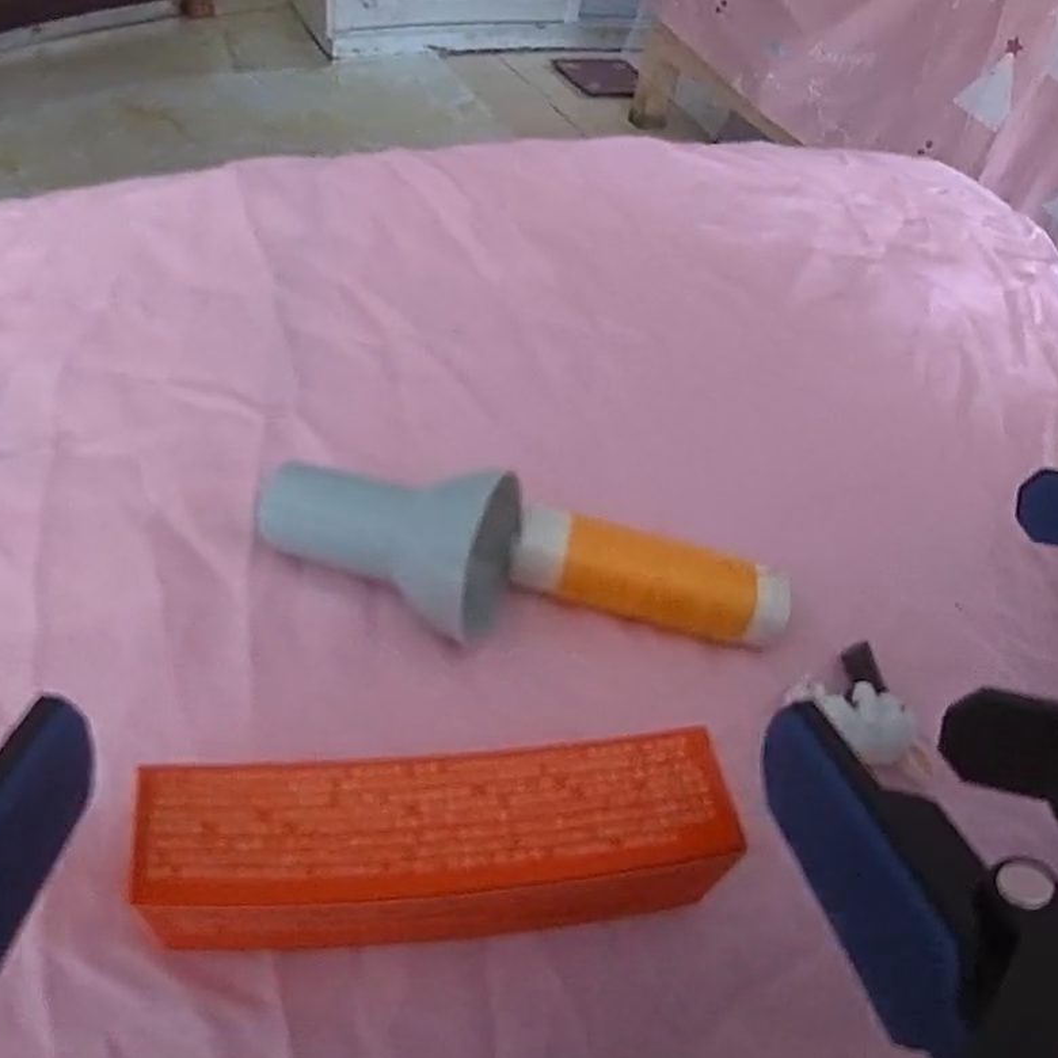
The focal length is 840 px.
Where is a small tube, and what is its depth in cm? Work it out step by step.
Position in the image: (597, 564)
Edge pixels: (641, 621), (664, 537)
Size in the image = sqrt((664 - 641)^2 + (621 - 537)^2) = 87 px
Real size: about 1.7 cm
Depth = focal length * real size / size in the image = 840 * 1.7 / 87 = 16.4 cm
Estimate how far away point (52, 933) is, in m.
0.115
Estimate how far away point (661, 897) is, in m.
0.119
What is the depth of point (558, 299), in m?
0.232
